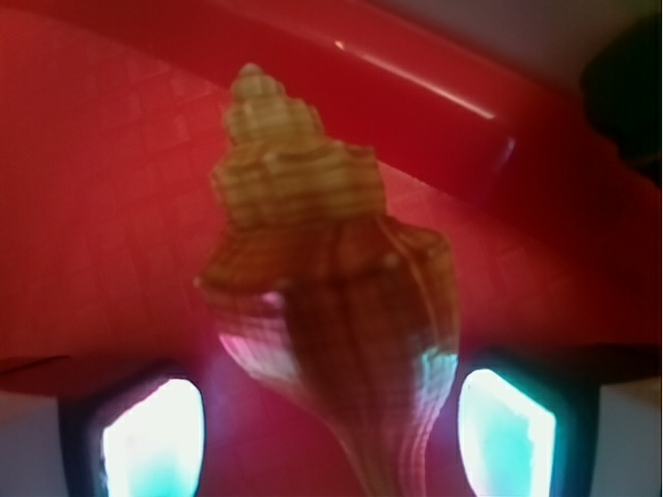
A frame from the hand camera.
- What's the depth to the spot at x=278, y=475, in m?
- 0.060 m.
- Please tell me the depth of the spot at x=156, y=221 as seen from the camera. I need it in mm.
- 64 mm.
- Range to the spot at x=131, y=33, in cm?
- 6.6 cm.
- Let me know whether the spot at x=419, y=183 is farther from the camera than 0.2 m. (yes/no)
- No.
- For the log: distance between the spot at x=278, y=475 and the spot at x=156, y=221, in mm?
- 52 mm.
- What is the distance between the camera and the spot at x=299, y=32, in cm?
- 6.3 cm.
